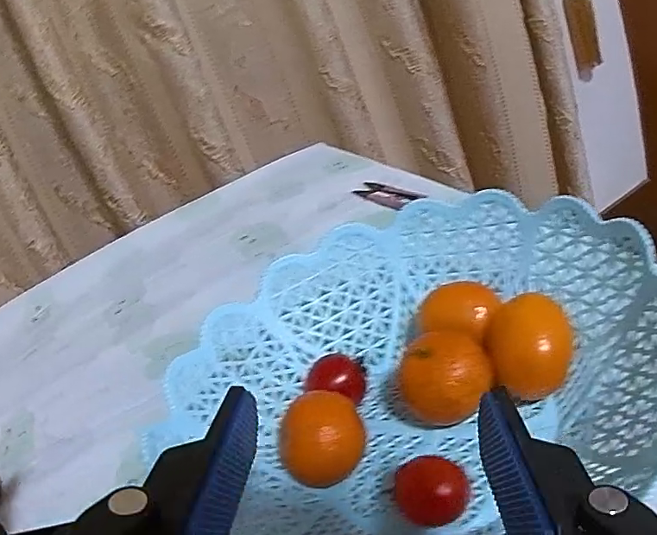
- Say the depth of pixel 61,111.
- 63.6 cm
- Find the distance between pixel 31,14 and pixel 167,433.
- 63.4 cm
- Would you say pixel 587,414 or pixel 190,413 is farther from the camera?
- pixel 190,413
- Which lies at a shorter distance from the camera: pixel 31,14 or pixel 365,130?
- pixel 31,14
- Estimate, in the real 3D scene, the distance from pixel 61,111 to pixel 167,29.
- 18.3 cm
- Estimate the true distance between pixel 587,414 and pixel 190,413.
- 16.5 cm
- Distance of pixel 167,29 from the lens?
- 65.7 cm
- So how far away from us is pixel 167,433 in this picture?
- 20.3 cm
